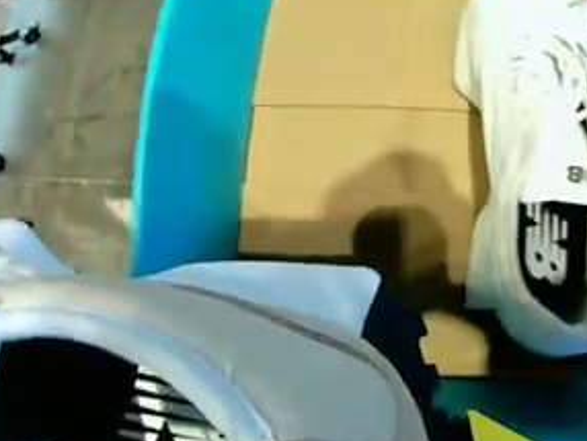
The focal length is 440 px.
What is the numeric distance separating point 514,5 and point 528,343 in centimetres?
21.6

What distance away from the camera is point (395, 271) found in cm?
32.2

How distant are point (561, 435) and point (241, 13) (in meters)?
0.36

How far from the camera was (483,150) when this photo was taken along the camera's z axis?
30.5cm

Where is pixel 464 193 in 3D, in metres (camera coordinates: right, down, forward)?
(0.128, -0.021, 0.308)

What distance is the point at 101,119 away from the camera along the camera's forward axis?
942 mm

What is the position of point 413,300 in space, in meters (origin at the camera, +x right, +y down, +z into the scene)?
(0.090, 0.061, 0.318)

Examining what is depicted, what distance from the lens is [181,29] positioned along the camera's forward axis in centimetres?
24.1

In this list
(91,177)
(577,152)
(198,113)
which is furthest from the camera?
(91,177)

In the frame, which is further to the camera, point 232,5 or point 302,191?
point 302,191

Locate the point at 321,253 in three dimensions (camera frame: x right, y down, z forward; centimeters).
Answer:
(2.1, 2.5, 33.8)

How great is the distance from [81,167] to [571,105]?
1.01 meters

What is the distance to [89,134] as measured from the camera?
0.95 metres

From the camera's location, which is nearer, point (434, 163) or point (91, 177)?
point (434, 163)

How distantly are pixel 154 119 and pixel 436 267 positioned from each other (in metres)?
0.22

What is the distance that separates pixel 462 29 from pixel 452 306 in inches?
8.35

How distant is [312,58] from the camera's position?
34.3cm

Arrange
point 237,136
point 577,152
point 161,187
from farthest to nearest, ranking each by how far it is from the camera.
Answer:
1. point 237,136
2. point 161,187
3. point 577,152

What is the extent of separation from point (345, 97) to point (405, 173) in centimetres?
7.8

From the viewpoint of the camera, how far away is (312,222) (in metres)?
0.34

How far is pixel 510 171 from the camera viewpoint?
0.21m

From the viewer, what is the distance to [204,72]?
0.28 meters
